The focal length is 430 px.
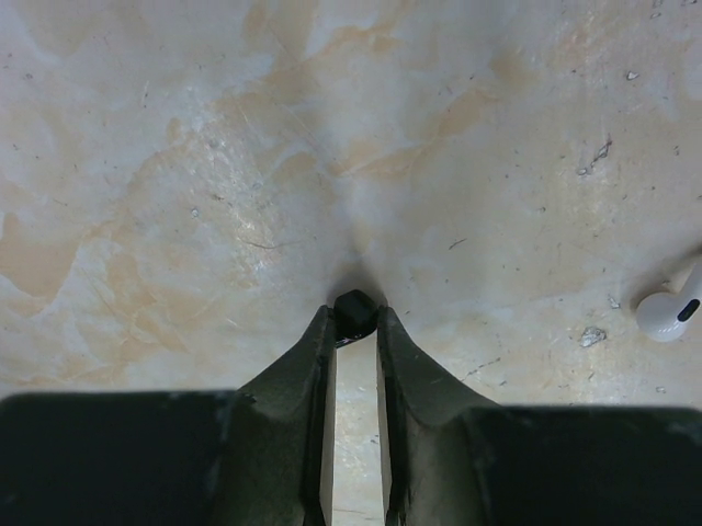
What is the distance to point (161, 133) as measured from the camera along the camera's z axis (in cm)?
12.5

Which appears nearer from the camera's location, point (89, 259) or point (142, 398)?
point (142, 398)

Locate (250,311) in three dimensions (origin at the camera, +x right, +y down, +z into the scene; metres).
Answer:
(-0.038, 0.017, 0.155)

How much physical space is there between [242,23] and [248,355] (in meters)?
0.113

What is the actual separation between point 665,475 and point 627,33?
112 millimetres

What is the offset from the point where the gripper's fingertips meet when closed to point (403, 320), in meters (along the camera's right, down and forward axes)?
(0.015, 0.001, 0.003)

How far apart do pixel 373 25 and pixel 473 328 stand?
101 millimetres

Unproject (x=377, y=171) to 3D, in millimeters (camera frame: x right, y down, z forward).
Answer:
(6, -27, 126)

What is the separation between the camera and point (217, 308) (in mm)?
155

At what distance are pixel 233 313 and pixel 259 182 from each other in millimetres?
53

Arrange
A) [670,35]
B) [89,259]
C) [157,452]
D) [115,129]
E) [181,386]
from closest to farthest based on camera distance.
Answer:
[157,452]
[670,35]
[115,129]
[89,259]
[181,386]

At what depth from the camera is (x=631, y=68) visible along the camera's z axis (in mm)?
108

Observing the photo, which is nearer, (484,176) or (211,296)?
(484,176)

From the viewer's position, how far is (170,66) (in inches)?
4.56

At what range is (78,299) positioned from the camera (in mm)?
158

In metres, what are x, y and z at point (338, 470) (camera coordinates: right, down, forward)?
(-0.008, 0.095, 0.196)

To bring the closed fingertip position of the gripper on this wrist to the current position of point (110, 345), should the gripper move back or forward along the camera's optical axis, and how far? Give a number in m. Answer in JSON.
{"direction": "forward", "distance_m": 0.019}

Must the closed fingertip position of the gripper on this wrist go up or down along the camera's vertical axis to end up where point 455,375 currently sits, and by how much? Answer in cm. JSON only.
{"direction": "down", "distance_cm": 2.3}

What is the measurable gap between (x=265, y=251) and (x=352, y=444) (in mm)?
99

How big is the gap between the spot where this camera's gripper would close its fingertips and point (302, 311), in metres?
0.021

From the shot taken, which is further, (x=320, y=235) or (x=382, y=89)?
(x=320, y=235)

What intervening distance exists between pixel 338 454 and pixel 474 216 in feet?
0.408

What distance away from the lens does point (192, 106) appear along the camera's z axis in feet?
0.396

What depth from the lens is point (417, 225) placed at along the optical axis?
134mm

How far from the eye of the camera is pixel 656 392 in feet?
0.524

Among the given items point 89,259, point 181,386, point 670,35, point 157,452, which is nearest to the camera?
point 157,452

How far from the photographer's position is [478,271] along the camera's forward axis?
140 mm
